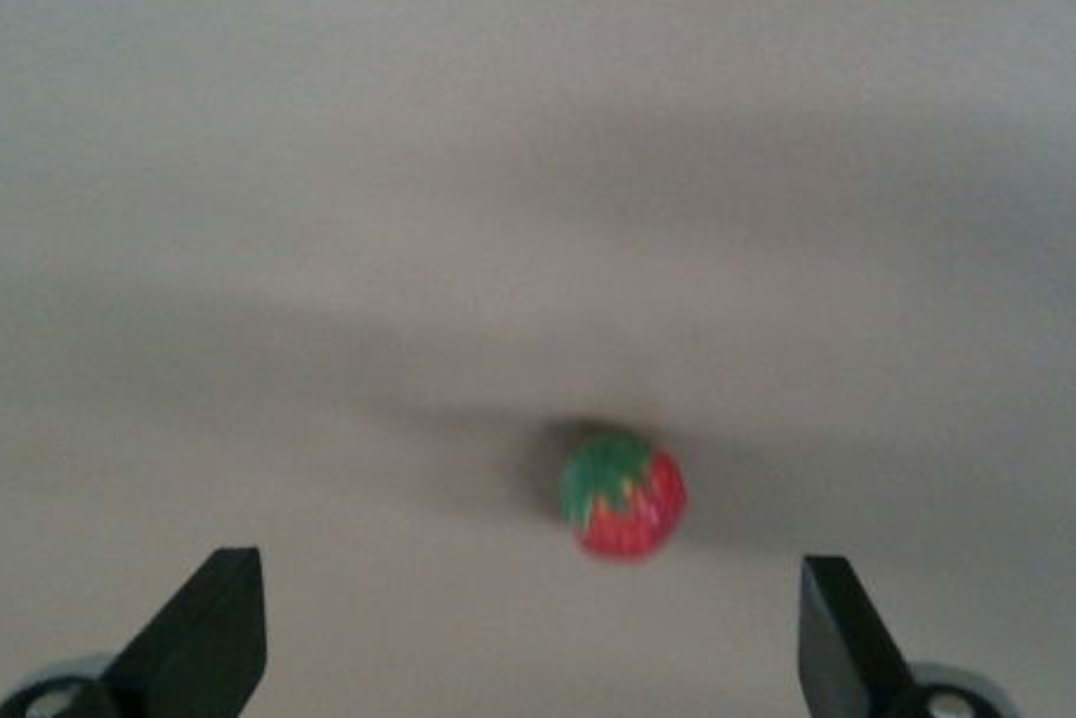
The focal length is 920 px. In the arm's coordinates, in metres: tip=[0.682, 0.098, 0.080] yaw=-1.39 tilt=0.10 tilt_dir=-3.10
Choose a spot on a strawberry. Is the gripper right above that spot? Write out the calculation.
Strawberry: pixel (624, 497)
Going straight down, the gripper lands at: (560, 399)
Gap right in the picture: about 0.016 m
Gap up in the picture: about -0.017 m
Picture right, in the arm's axes = (cos(yaw), sin(yaw)) = (cos(-1.39), sin(-1.39)) = (0.180, -0.984)
Picture up, in the arm's axes = (-sin(yaw), cos(yaw)) = (0.984, 0.180)
Move = gap right * picture right + gap up * picture up = 0.016 * (0.180, -0.984) + (-0.017) * (0.984, 0.180) = (-0.014, -0.019) m
New position = tip + move = (0.682, 0.098) + (-0.014, -0.019) = (0.668, 0.079) m
Length of the move = sqrt((-0.014)^2 + (-0.019)^2) = 0.024 m
Lined up (within 0.02 m)? 0.024 >= 0.02, so no
